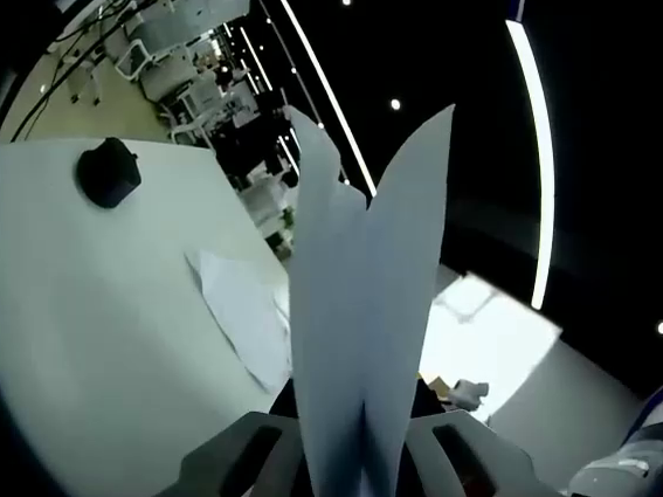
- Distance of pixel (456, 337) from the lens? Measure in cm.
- 256.2 cm
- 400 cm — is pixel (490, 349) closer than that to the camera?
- yes
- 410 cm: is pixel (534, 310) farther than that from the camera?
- no
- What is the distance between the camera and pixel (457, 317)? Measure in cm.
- 278.6 cm
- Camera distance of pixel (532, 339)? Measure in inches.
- 74.5 in
